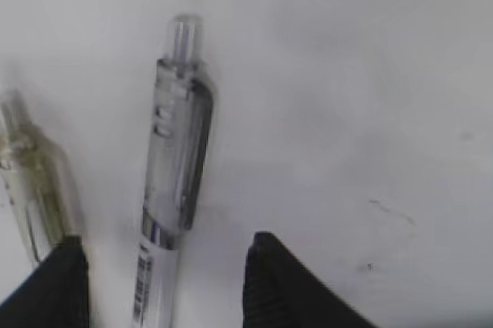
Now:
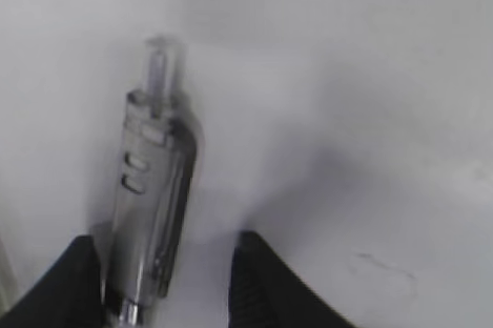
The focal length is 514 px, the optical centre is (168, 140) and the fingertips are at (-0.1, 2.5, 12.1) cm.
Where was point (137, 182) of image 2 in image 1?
[166, 129]
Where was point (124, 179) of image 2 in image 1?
[156, 127]
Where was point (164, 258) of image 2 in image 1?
[189, 196]
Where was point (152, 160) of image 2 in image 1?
[178, 112]
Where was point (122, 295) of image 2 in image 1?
[156, 225]
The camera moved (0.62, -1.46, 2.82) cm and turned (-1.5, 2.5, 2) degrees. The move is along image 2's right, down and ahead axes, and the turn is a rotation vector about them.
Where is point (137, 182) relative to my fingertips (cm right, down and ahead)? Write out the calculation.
In image 1: (166, 129)
Lens distortion: small
With the camera's turn undone = (166, 129) rotated by (1.5, -2.5, -2) degrees = (143, 116)
Parallax in y = 116 - 182 = -66 px
Pixels from centre = 116 - 140 = -24 px
Depth = (focal length × move down - pixels from centre × move ahead) / parallax = (514 × (-1.46) - (-24) × 2.82) / (-66) = (-750.44 - (-67.68)) / (-66) = -682.76 / (-66) = 10.3 cm
Right of the camera = (x - centre x) × depth / focal length = (137 - 168) × 10.3 / 514 = -0.6 cm
Down from the camera = (y - centre y) × depth / focal length = (182 - 140) × 10.3 / 514 = 0.8 cm
From the fingertips = (right, down, depth) - fingertips = (-0.6, 0.8, 10.3) - (-0.1, 2.5, 12.1) = (-0.5, -1.7, -1.8) cm
Between the fingers? no
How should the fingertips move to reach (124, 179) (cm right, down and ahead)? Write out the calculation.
In image 1: (156, 127)
Lens distortion: small
With the camera's turn undone = (156, 127) rotated by (1.5, -2.5, -2) degrees = (133, 114)
Parallax in y = 114 - 179 = -65 px
Pixels from centre = 114 - 140 = -26 px
Depth = (focal length × move down - pixels from centre × move ahead) / parallax = (514 × (-1.46) - (-26) × 2.82) / (-65) = (-750.44 - (-73.32)) / (-65) = -677.12 / (-65) = 10.4 cm
Right of the camera = (x - centre x) × depth / focal length = (124 - 168) × 10.4 / 514 = -0.9 cm
Down from the camera = (y - centre y) × depth / focal length = (179 - 140) × 10.4 / 514 = 0.8 cm
From the fingertips = (right, down, depth) - fingertips = (-0.9, 0.8, 10.4) - (-0.1, 2.5, 12.1) = (-0.8, -1.7, -1.7) cm
Between the fingers? no
